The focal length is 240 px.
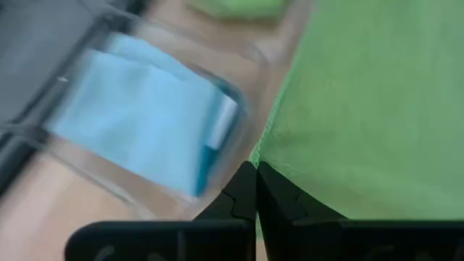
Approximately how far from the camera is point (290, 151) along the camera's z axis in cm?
25.7

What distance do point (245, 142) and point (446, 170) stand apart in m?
0.215

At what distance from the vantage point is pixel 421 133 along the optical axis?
25.4cm

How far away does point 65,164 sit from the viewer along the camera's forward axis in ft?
1.008

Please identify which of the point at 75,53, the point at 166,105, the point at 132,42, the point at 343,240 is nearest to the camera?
the point at 343,240

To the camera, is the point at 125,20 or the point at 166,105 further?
the point at 125,20

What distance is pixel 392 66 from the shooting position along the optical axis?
0.275 metres

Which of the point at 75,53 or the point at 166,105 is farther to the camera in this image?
the point at 75,53

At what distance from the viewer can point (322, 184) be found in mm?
252

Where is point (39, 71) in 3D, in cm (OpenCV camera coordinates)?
(-27.1, -8.5, 32.4)

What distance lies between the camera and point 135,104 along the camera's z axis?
26.5 centimetres

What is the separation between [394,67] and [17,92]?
0.488 metres

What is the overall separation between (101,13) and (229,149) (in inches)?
11.65

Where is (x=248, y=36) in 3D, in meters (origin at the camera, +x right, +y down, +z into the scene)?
(0.022, -0.138, 0.336)

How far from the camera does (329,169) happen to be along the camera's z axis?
255 mm

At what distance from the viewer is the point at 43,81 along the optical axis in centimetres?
31.7

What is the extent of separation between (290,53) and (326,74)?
0.216 ft
